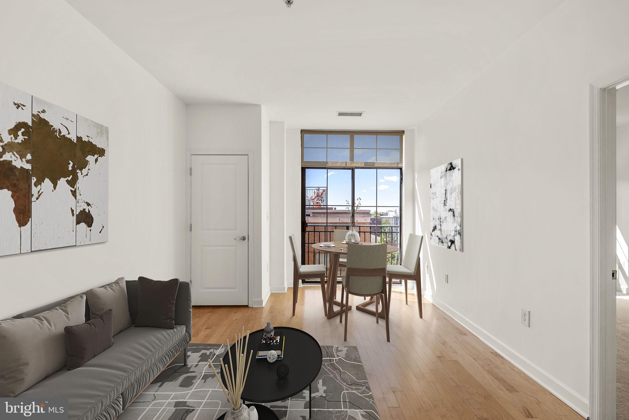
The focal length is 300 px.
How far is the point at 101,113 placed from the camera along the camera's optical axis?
2498 mm

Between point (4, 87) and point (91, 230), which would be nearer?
point (4, 87)

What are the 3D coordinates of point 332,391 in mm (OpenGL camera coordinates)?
(135, -1346, -2242)

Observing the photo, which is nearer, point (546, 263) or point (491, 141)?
point (546, 263)

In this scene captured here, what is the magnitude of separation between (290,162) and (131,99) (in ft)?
9.17

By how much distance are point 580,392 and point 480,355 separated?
2.79 feet

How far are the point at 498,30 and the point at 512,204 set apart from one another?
1.44 m

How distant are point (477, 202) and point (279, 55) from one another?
2537 mm

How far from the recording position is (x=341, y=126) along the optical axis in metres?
5.25

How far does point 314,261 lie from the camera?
5578 mm

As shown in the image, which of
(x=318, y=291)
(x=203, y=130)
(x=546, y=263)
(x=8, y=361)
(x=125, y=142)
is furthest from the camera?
(x=318, y=291)

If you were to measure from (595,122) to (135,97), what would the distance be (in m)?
3.74

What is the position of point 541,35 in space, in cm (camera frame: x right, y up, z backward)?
(174, 134, -232)

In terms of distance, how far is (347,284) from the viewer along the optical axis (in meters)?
3.29

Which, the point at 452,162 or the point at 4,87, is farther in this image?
the point at 452,162

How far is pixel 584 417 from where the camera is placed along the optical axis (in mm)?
1962

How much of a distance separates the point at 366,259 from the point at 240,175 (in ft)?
6.92

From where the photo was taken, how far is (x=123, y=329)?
7.63 ft

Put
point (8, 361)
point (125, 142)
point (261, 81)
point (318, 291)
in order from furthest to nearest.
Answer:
1. point (318, 291)
2. point (261, 81)
3. point (125, 142)
4. point (8, 361)

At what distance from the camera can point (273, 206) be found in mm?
5070

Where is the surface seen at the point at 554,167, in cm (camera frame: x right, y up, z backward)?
(177, 31, -224)

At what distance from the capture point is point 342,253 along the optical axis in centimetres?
363

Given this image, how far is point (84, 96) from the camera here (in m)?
2.31
